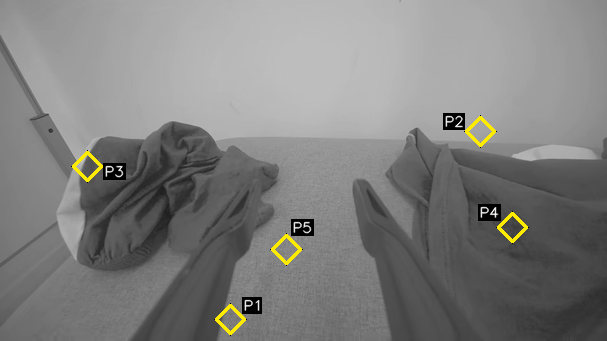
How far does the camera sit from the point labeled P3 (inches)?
From where the picture was taken, the point labeled P3 is about 7.2 inches away.
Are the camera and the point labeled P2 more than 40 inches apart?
No.
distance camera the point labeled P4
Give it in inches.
In this image, the depth of the point labeled P4 is roughly 8.3 inches.
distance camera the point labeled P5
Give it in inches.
The point labeled P5 sits 8.8 inches from the camera.
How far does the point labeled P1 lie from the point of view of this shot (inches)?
By my estimate, the point labeled P1 is 6.9 inches from the camera.
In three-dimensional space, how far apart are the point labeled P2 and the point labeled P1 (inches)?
In the real scene, the point labeled P2 and the point labeled P1 are separated by 27.0 inches, point to point.
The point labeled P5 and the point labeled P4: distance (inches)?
Straight-line distance, the point labeled P5 to the point labeled P4: 8.5 inches.
